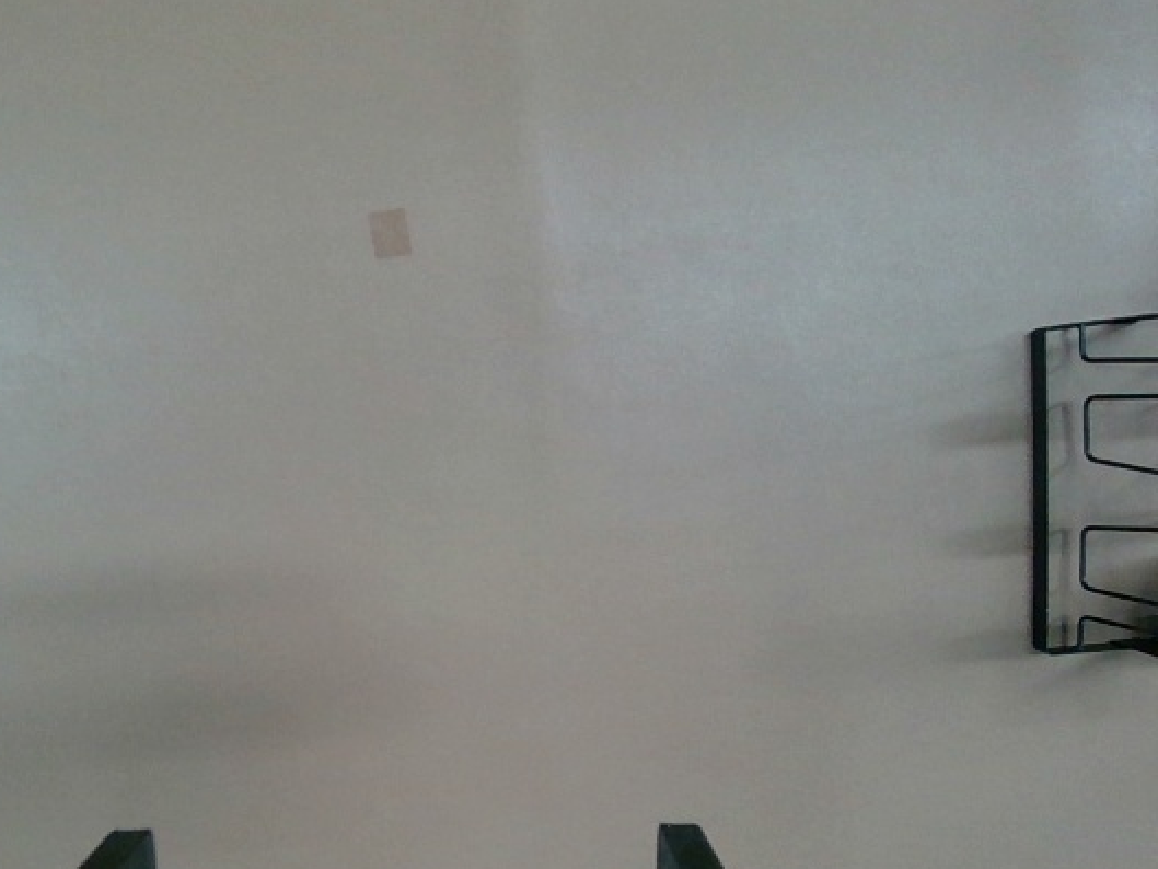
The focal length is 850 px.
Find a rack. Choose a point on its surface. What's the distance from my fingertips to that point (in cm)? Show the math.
Where the fingertips would meet: pixel (411, 842), depth ≈ 16.4 cm
Rack: pixel (1093, 368), depth ≈ 57.1 cm
Forward = object depth - fingertip depth = 57.1 - 16.4 = 40.7 cm
Right of the fingertips ≈ 43.8 cm
Down from the fingertips ≈ -16.6 cm
Distance = √(forward² + right² + down²) = √(40.7² + 43.8² + (-16.6)²) = 62.1 cm
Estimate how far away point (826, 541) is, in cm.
58.5
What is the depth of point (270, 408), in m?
0.567
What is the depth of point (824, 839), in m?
0.614
